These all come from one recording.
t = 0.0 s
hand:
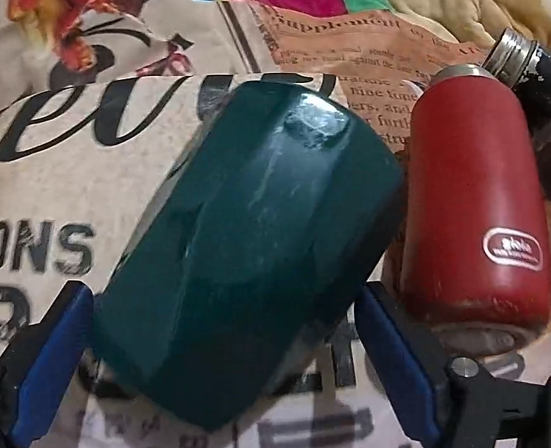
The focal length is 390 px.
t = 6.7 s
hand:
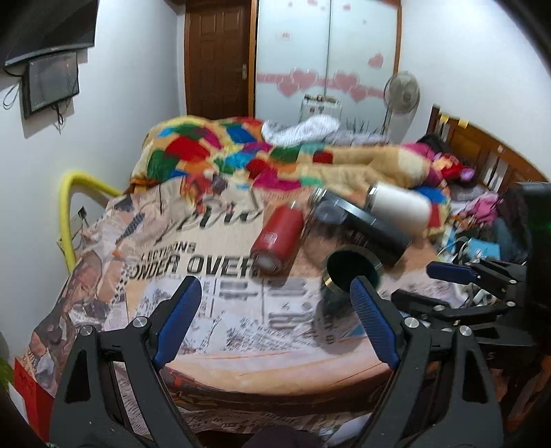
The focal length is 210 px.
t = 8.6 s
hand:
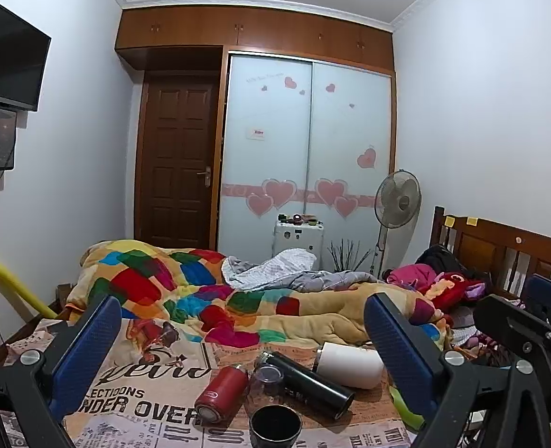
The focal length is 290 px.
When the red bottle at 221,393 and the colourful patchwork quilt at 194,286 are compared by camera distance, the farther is the colourful patchwork quilt.
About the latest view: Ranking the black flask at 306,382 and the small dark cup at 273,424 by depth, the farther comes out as the black flask.
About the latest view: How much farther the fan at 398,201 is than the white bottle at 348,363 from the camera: 144 cm.
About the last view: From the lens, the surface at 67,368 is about 7 cm away.
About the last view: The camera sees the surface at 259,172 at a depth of 234 cm.
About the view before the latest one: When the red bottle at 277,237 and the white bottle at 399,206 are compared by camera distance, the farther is the white bottle.
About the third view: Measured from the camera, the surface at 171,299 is 97 cm away.
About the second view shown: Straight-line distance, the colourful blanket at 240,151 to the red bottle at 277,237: 68 cm.
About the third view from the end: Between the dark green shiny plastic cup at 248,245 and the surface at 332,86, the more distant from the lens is the surface at 332,86.
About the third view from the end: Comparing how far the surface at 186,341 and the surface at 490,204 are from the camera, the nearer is the surface at 186,341.
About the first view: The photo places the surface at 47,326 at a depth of 8 cm.
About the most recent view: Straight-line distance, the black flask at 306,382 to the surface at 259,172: 201 cm.
